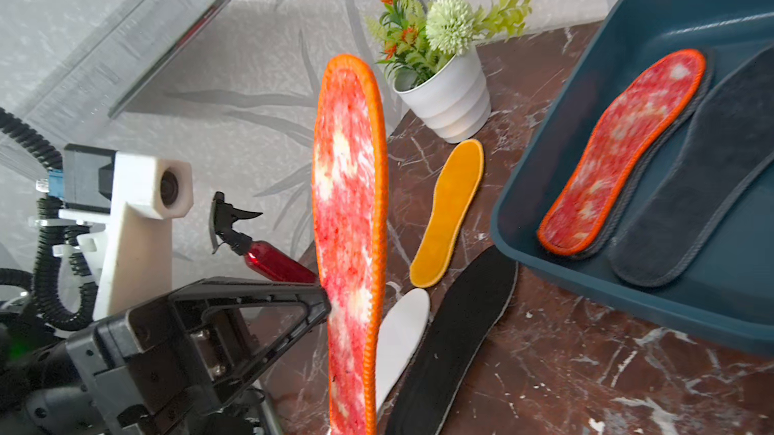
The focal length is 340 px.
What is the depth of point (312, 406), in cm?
44.9
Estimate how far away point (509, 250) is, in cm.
29.8
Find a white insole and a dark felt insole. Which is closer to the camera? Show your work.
White insole: pixel (405, 322), depth ≈ 42.3 cm
Dark felt insole: pixel (754, 114), depth ≈ 29.2 cm
Comparison: 29.2 < 42.3
Closer to the camera: dark felt insole
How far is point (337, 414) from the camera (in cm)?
22.9
